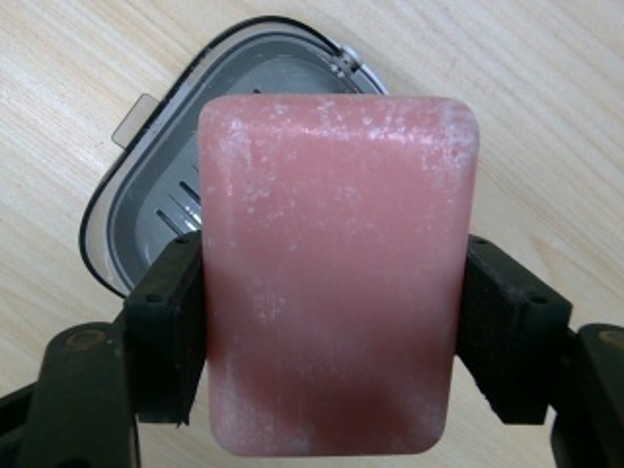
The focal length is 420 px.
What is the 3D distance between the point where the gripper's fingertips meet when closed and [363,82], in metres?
0.078

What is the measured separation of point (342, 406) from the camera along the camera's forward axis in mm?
87

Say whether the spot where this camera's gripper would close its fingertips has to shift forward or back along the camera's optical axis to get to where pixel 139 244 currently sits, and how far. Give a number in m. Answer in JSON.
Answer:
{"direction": "forward", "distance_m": 0.066}

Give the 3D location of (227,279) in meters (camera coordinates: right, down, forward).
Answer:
(-0.016, 0.009, 0.080)

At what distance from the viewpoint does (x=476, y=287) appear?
8.5cm

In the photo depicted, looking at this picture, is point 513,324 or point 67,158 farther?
point 67,158

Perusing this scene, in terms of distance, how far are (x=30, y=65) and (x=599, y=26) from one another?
0.855 ft

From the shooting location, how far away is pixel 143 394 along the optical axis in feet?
0.240

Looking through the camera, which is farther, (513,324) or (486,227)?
(486,227)

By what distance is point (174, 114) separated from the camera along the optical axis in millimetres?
162

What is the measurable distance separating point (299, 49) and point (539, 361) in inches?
5.21

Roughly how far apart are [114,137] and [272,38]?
93 millimetres

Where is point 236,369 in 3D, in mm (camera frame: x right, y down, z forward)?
(-15, 27, 84)

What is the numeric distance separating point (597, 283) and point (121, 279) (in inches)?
9.08

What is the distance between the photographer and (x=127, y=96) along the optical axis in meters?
0.195

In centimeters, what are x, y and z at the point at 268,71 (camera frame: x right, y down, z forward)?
(-1.8, -6.6, 17.0)

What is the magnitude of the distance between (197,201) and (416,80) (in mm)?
114

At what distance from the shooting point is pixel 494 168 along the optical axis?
0.685ft

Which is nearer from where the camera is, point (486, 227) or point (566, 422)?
point (566, 422)

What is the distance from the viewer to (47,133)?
0.196 meters

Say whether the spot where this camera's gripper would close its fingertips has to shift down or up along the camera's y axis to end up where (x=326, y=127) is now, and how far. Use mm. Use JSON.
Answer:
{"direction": "up", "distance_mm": 27}

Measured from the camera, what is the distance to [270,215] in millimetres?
77

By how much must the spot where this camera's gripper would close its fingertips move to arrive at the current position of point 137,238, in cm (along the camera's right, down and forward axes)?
(-7.8, -0.6, 6.6)

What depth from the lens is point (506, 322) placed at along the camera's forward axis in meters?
0.075
